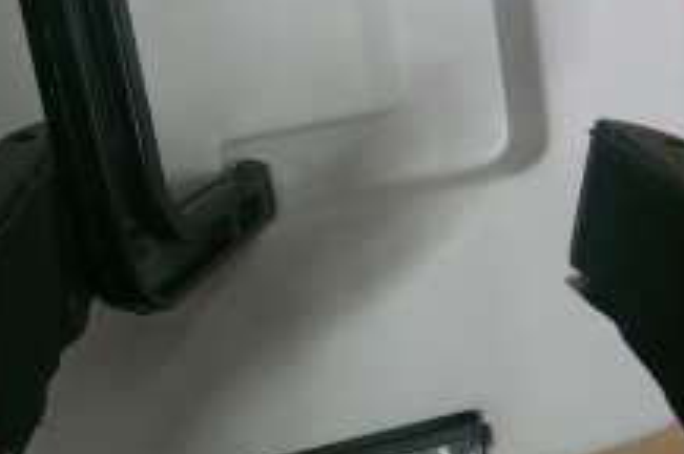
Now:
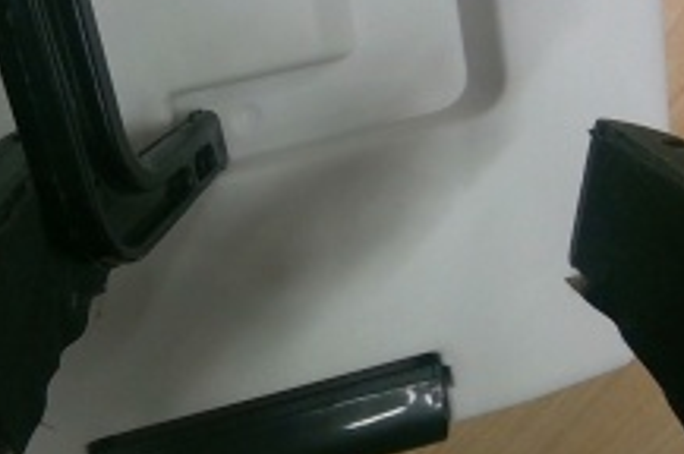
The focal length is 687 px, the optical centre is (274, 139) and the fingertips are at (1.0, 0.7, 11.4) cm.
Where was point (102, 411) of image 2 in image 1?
out of view
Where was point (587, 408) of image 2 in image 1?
out of view
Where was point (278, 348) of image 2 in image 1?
[315, 401]
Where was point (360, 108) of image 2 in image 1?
[408, 161]
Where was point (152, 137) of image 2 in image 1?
[198, 186]
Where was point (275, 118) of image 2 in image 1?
[325, 170]
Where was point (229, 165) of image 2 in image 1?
[277, 216]
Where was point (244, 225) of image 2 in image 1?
[287, 275]
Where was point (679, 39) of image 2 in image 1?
out of view
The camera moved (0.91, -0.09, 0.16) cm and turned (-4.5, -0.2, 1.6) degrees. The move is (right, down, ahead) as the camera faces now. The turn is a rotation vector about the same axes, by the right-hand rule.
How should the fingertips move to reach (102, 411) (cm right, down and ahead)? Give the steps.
Match in image 1: out of view, so can't triangulate
Depth by eye ≈ 12.8 cm
Right of the camera = (x - centre x) * depth / focal length = (102 - 274) * 12.8 / 687 = -3.2 cm
Down from the camera = (y - centre y) * depth / focal length = (411 - 139) * 12.8 / 687 = 5.1 cm
Offset = (right, down, depth) - fingertips = (-3.2, 5.1, 12.8) - (1.0, 0.7, 11.4) = (-4.2, 4.4, 1.4) cm
Between the fingers? no
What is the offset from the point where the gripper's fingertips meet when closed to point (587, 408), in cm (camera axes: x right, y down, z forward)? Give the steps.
Match in image 1: out of view, so can't triangulate
Depth by eye ≈ 17.1 cm
Right of the camera ≈ 7.9 cm
Down from the camera ≈ 6.8 cm
Offset = (right, down, depth) - fingertips = (7.9, 6.8, 17.1) - (1.0, 0.7, 11.4) = (6.9, 6.1, 5.7) cm
Between the fingers? no
